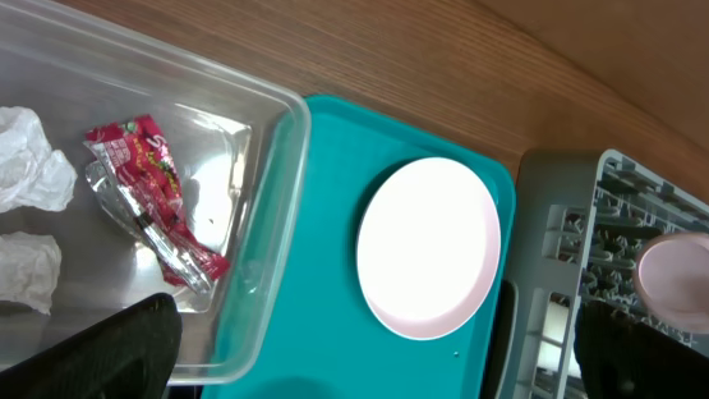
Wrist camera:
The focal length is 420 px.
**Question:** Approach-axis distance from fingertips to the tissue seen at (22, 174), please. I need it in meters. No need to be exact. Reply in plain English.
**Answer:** In the pointing direction, the distance still to close between the jaws and the tissue seen at (22, 174) is 0.16 m.

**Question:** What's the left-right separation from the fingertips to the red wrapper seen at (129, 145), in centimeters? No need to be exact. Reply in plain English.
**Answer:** To line the gripper up with the red wrapper seen at (129, 145), it needs to move 17 cm left.

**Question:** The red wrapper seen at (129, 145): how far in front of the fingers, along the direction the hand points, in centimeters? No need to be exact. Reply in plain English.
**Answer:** For the fingertips to be even with the red wrapper seen at (129, 145), the arm must advance 19 cm.

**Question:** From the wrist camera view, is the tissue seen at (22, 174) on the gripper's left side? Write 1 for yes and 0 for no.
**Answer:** 1

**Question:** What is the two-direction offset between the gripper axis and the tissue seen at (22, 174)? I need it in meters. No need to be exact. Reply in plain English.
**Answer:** To line the gripper up with the tissue seen at (22, 174) in its own frame, it should move 0.23 m left and 0.05 m down.

